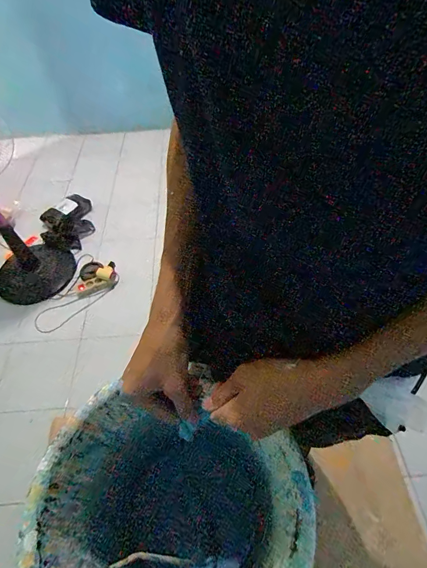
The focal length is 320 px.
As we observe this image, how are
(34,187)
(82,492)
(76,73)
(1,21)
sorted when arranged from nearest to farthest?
(82,492) < (1,21) < (76,73) < (34,187)

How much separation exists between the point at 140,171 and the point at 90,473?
188.3 cm

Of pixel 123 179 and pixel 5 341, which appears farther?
pixel 123 179

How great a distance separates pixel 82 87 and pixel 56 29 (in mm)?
261

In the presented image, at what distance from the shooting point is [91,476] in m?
0.415

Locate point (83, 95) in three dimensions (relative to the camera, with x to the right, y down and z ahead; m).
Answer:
(-0.645, -0.933, 1.599)

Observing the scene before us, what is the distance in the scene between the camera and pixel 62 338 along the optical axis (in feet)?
4.512

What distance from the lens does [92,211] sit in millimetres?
1843

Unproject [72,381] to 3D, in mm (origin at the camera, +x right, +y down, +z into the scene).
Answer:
(-572, 395, 1309)

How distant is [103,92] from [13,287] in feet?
3.490

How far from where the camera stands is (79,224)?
5.778 ft

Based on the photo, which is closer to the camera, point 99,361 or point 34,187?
point 99,361

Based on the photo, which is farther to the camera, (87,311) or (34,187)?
(34,187)

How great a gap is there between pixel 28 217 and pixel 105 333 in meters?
0.788

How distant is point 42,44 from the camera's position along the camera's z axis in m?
1.327

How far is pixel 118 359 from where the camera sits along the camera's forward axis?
1422 mm

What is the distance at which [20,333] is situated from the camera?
143.3cm

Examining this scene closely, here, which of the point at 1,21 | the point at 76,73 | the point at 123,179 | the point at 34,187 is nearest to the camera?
the point at 1,21

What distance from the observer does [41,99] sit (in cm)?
144.9

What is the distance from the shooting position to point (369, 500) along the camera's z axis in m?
1.069

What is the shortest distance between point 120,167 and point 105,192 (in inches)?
9.21

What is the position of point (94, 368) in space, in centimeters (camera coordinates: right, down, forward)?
(-50.4, 35.9, 137.0)

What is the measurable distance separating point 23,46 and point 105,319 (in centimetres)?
112.0
